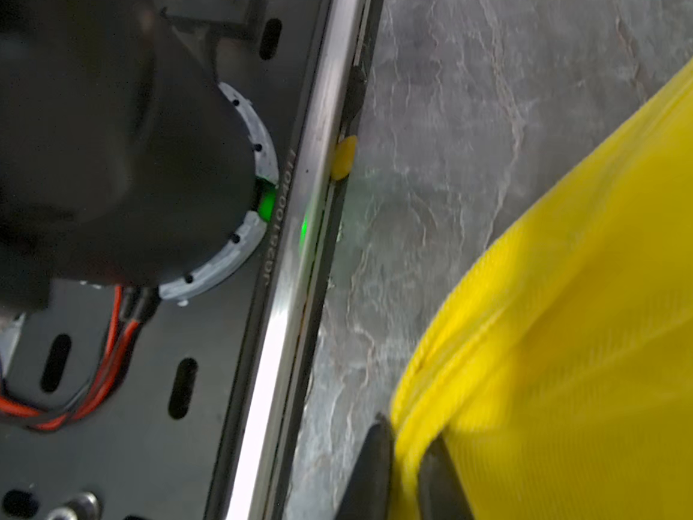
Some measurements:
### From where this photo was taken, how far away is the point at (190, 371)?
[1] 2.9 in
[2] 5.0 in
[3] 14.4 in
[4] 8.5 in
2

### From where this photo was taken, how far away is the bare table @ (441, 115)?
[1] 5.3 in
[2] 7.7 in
1

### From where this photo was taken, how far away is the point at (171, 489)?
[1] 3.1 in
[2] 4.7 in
2

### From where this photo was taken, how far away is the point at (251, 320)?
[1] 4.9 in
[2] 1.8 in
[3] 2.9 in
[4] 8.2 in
1

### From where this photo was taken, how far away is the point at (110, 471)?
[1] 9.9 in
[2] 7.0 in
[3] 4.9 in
3

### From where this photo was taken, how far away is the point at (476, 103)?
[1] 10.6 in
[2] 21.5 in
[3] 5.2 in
3

